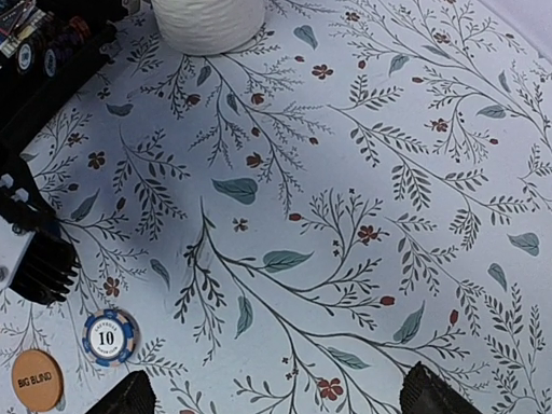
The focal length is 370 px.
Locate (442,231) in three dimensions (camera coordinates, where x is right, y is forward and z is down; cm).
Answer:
(11.9, 24.5, 1.8)

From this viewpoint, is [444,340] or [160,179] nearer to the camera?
[444,340]

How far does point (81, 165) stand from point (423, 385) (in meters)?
0.29

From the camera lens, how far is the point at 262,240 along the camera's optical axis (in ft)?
0.81

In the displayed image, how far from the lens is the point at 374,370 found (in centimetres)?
21.6

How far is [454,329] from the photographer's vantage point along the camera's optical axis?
22.1 cm

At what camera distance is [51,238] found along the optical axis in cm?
15.2

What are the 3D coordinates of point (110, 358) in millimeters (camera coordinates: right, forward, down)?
(-111, 216, 102)

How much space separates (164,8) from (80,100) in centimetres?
11.6

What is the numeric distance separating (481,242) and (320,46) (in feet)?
0.69

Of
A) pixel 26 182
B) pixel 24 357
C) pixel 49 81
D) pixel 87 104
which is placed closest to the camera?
pixel 26 182

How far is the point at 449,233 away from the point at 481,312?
0.06m

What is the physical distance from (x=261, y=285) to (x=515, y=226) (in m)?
0.20

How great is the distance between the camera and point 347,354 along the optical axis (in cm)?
22.0

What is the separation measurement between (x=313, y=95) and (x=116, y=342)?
0.24 metres

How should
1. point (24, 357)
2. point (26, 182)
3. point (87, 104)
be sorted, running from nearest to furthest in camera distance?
point (26, 182) → point (24, 357) → point (87, 104)

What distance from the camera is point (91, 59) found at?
0.949 ft

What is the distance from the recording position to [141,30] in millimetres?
322

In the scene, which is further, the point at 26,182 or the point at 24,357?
the point at 24,357

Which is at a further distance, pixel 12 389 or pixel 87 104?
pixel 87 104

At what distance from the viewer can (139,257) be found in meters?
0.24

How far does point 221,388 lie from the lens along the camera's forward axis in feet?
0.70

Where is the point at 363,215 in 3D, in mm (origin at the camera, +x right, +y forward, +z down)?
(61, 251, 6)
